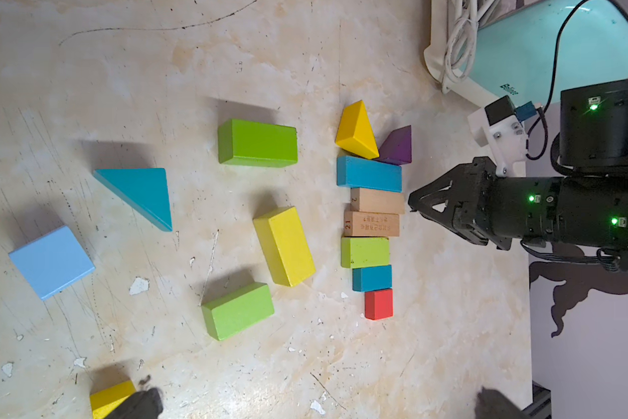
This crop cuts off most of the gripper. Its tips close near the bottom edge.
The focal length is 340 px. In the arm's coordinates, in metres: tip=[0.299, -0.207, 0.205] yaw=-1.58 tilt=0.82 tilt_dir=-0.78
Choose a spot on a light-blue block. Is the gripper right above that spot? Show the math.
Light-blue block: at (51, 261)
Spot straight below the gripper: (153, 313)
Offset right in the picture ≈ -0.061 m
Offset up in the picture ≈ 0.038 m
Picture right, in the arm's axes = (cos(yaw), sin(yaw)) = (cos(-1.58), sin(-1.58)) = (-0.009, -1.000)
Picture up, in the arm's axes = (-sin(yaw), cos(yaw)) = (1.000, -0.009)
Move = offset right × picture right + offset up × picture up = -0.061 × (-0.009, -1.000) + 0.038 × (1.000, -0.009) = (0.039, 0.061) m
Target = tip + move = (0.299, -0.207) + (0.039, 0.061) = (0.338, -0.146) m
Distance to move = √(0.039² + 0.061²) = 0.072 m
Lined up (within 0.02 m)? 0.072 ≥ 0.02, so no
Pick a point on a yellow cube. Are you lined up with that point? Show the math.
Yellow cube: at (279, 227)
Spot straight below the gripper: (153, 313)
Offset right in the picture ≈ 0.088 m
Offset up in the picture ≈ 0.062 m
Picture right, in the arm's axes = (cos(yaw), sin(yaw)) = (cos(-1.58), sin(-1.58)) = (-0.009, -1.000)
Picture up, in the arm's axes = (-sin(yaw), cos(yaw)) = (1.000, -0.009)
Move = offset right × picture right + offset up × picture up = 0.088 × (-0.009, -1.000) + 0.062 × (1.000, -0.009) = (0.061, -0.089) m
Target = tip + move = (0.299, -0.207) + (0.061, -0.089) = (0.360, -0.296) m
Distance to move = √(0.061² + (-0.089)²) = 0.108 m
Lined up (within 0.02 m)? 0.108 ≥ 0.02, so no
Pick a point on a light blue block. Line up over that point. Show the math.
Light blue block: at (359, 172)
Spot straight below the gripper: (153, 313)
Offset right in the picture ≈ 0.196 m
Offset up in the picture ≈ 0.120 m
Picture right, in the arm's axes = (cos(yaw), sin(yaw)) = (cos(-1.58), sin(-1.58)) = (-0.009, -1.000)
Picture up, in the arm's axes = (-sin(yaw), cos(yaw)) = (1.000, -0.009)
Move = offset right × picture right + offset up × picture up = 0.196 × (-0.009, -1.000) + 0.120 × (1.000, -0.009) = (0.118, -0.197) m
Target = tip + move = (0.299, -0.207) + (0.118, -0.197) = (0.417, -0.404) m
Distance to move = √(0.118² + (-0.197)²) = 0.230 m
Already lined up (within 0.02 m)? 0.230 ≥ 0.02, so no
